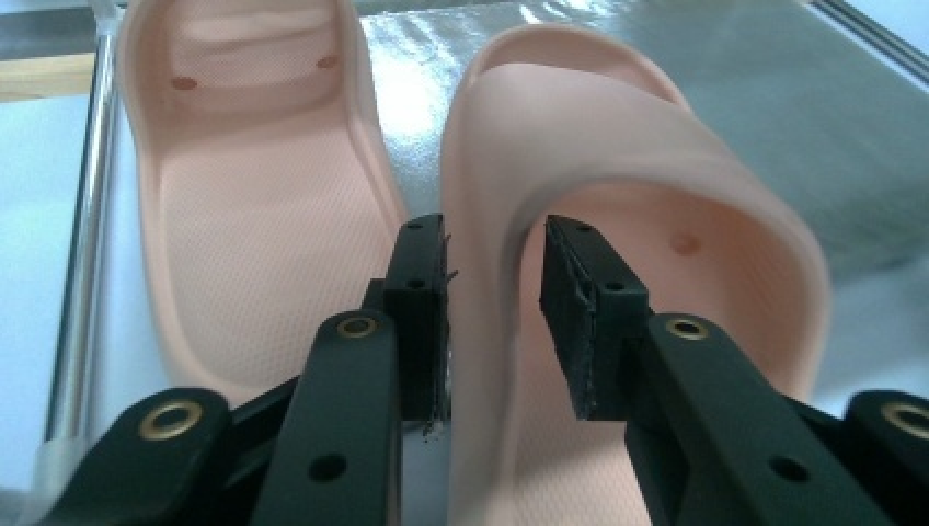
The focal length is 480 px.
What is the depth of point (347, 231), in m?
0.160
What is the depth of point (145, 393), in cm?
15.6
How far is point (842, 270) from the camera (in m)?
0.208
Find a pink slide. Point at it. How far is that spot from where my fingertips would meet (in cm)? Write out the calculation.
Where the fingertips would meet: at (507, 271), depth: about 11.2 cm
Pink slide: at (274, 213), depth: about 16.1 cm
Ahead = object depth - fingertip depth = 16.1 - 11.2 = 4.9 cm
Right of the fingertips: about -7.4 cm
Down from the fingertips: about -1.9 cm
Distance = sqrt(ahead^2 + right^2 + down^2) = sqrt(4.9^2 + (-7.4)^2 + (-1.9)^2) = 9.1 cm
